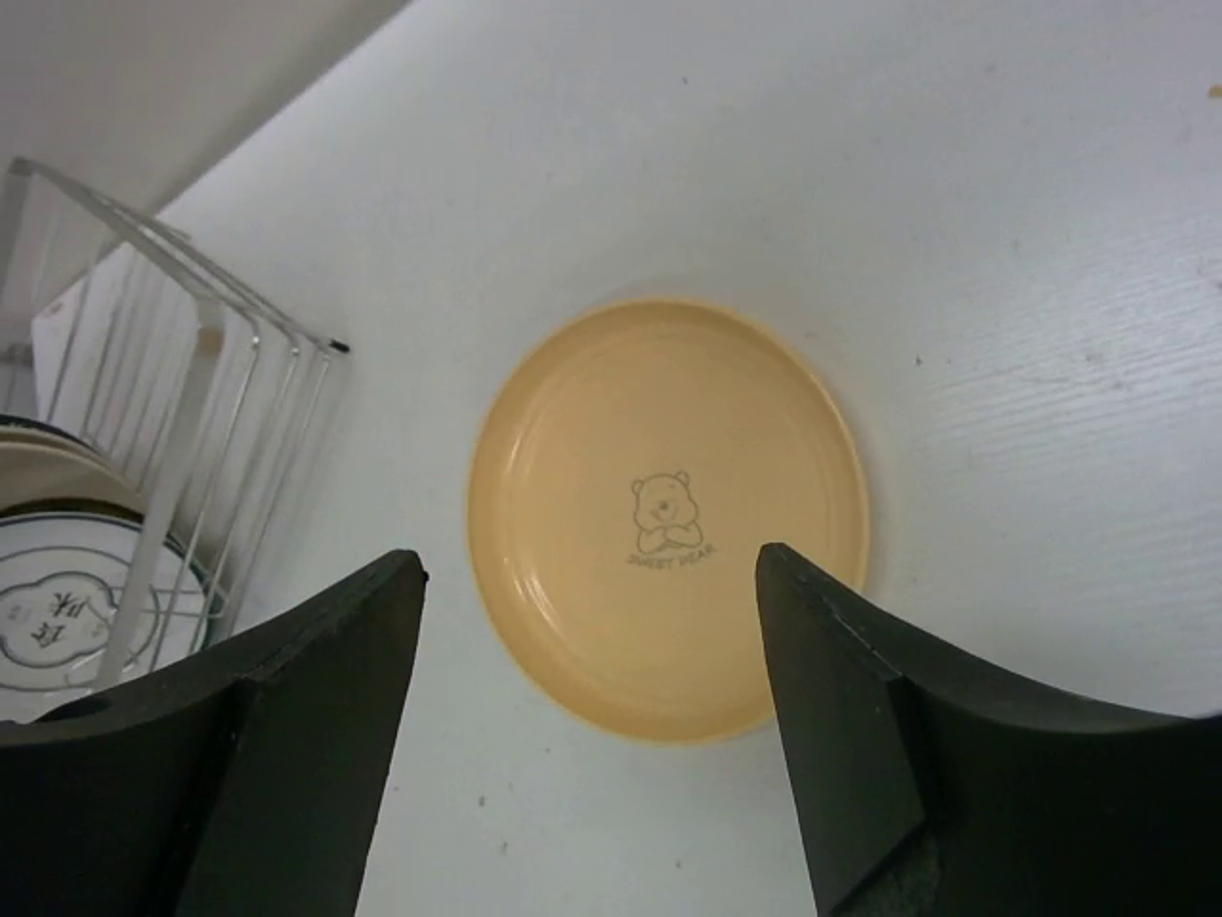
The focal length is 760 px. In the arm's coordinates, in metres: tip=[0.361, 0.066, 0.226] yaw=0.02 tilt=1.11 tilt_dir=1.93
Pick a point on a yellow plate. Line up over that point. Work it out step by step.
Yellow plate: at (663, 440)
Where the gripper would land: (860, 559)
Offset right in the image ≈ -0.089 m
Offset up in the image ≈ 0.057 m
Image right, in the arm's axes = (cos(yaw), sin(yaw)) = (cos(0.02), sin(0.02)) = (1.000, 0.020)
Image up, in the arm's axes = (-sin(yaw), cos(yaw)) = (-0.020, 1.000)
Move = offset right × image right + offset up × image up = -0.089 × (1.000, 0.020) + 0.057 × (-0.020, 1.000) = (-0.090, 0.055) m
New position = tip + move = (0.361, 0.066) + (-0.090, 0.055) = (0.271, 0.121) m
Length of the move = √((-0.090)² + 0.055²) = 0.105 m
Lined up before the move (within 0.02 m)? 0.105 ≥ 0.02, so no
